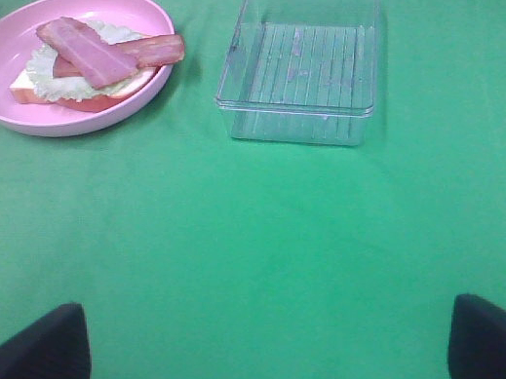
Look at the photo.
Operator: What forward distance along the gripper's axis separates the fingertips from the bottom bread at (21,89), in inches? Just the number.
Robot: 14.3
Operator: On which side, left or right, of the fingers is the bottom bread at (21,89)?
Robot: left
